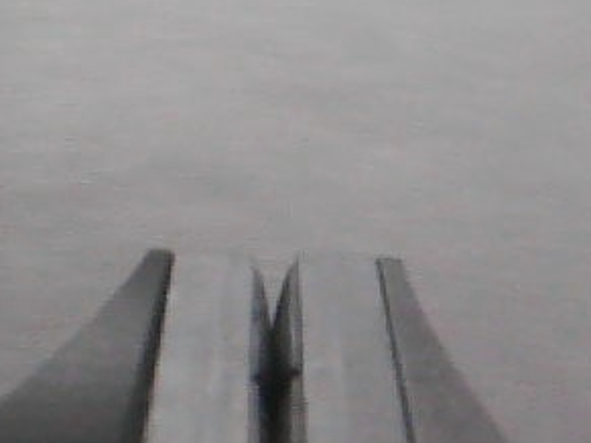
Prompt: How far is the surface at (96, 159) from me, looking through this camera?
A) 8.9 centimetres
B) 23.3 centimetres
C) 37.5 centimetres
D) 14.4 centimetres
Response: C

Prompt: How much is the distance from the surface at (11, 318) to the surface at (263, 133)?
A) 2.5 centimetres
B) 4.5 centimetres
C) 8.2 centimetres
D) 14.9 centimetres
Response: D

Prompt: What depth would a depth sensor at the camera report for the surface at (263, 133)?
A) 19.0 centimetres
B) 41.2 centimetres
C) 8.7 centimetres
Response: B

Prompt: I'd like the distance from the camera to the surface at (285, 368).
A) 18.8 centimetres
B) 71.1 centimetres
C) 36.5 centimetres
D) 9.6 centimetres
Response: D

Prompt: How much distance separates the camera from the surface at (285, 346)?
A) 2.3 centimetres
B) 9.9 centimetres
C) 4.8 centimetres
D) 20.6 centimetres
Response: B

